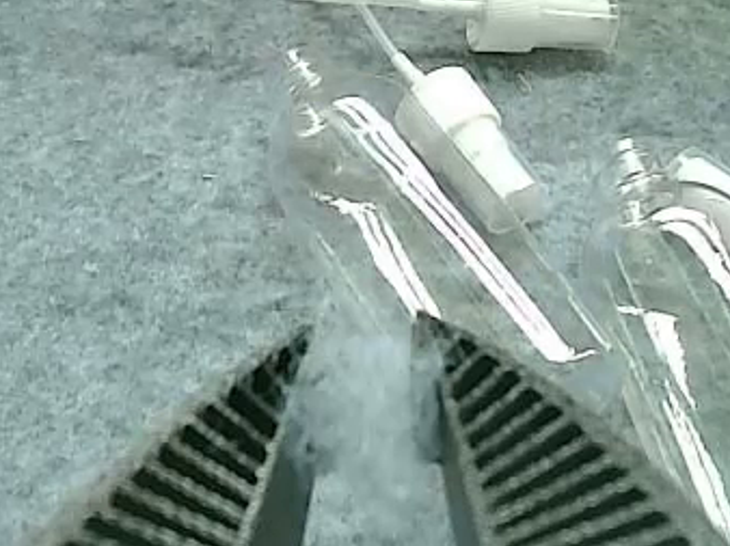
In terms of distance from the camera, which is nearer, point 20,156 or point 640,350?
point 640,350

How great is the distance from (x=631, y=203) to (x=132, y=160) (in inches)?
5.08

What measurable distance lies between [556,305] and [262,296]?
0.228 ft

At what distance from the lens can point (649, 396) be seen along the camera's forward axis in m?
0.22

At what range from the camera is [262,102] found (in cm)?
26.5

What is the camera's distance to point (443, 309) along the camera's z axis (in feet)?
0.75

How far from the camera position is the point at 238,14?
28.5 centimetres

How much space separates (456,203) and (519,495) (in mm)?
151

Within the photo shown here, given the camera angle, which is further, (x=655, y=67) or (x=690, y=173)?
(x=655, y=67)

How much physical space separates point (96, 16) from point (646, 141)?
0.530ft

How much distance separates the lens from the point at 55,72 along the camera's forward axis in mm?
267

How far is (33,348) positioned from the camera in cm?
21.7

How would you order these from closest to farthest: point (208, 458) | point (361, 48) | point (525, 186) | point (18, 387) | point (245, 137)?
point (208, 458)
point (18, 387)
point (525, 186)
point (245, 137)
point (361, 48)

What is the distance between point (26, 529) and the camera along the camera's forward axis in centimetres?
19.4

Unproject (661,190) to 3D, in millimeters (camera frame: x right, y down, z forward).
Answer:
(77, -21, 248)

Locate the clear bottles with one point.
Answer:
[400, 231]

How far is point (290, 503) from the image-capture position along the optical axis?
0.11 meters

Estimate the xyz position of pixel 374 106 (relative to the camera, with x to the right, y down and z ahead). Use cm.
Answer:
(0.3, -4.6, 26.4)
